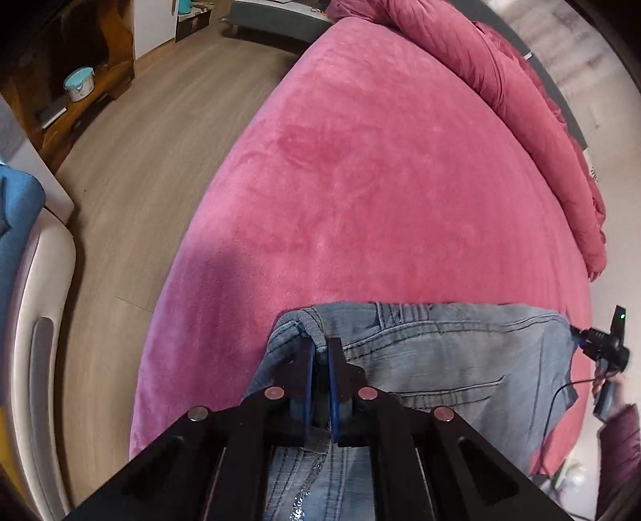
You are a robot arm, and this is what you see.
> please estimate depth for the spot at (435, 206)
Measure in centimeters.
Somewhere near 18.8 centimeters.
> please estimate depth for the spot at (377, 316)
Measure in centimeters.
Somewhere near 14.2 centimeters.
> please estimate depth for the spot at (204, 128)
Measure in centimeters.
Somewhere near 59.9 centimeters.
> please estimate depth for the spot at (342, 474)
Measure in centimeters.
Somewhere near 10.6 centimeters.
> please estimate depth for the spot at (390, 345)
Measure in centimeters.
Somewhere near 13.8 centimeters.
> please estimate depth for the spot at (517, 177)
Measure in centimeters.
Somewhere near 31.2 centimeters.
